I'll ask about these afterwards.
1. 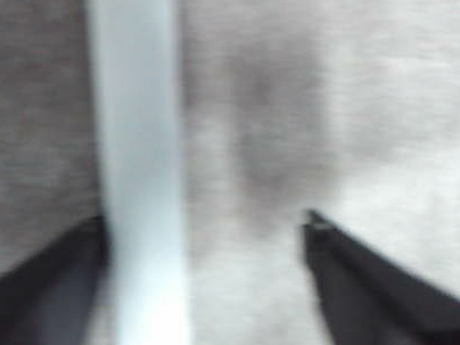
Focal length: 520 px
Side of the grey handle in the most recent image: left.
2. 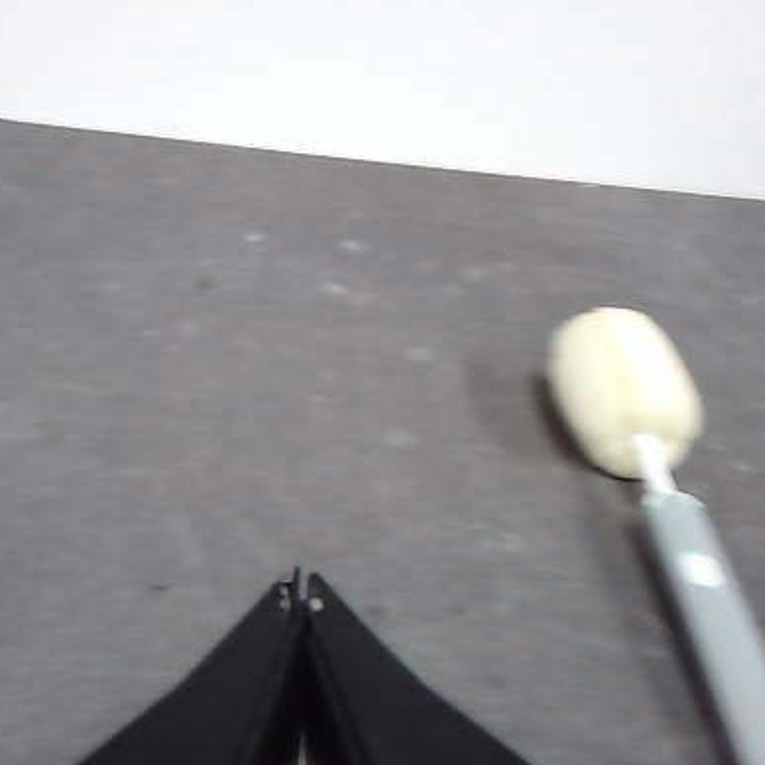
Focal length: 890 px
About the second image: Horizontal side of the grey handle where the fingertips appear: left
